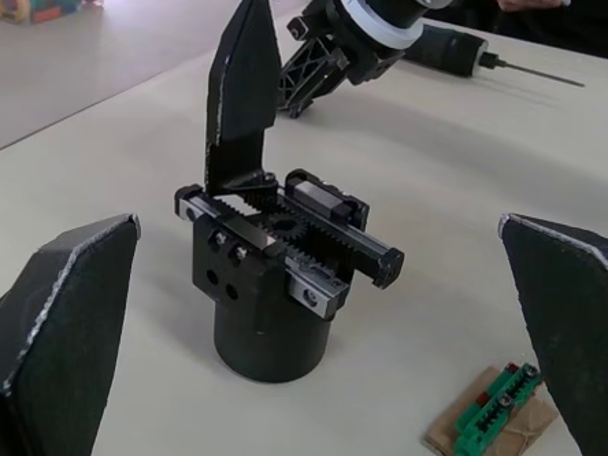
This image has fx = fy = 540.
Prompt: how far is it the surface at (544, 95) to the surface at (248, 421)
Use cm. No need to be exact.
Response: 43 cm

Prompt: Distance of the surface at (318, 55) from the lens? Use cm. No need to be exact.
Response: 35 cm

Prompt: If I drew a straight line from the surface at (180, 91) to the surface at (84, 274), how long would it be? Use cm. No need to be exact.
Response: 36 cm

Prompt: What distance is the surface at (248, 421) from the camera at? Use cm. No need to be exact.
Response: 20 cm

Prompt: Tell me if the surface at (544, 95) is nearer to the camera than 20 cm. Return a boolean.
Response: False

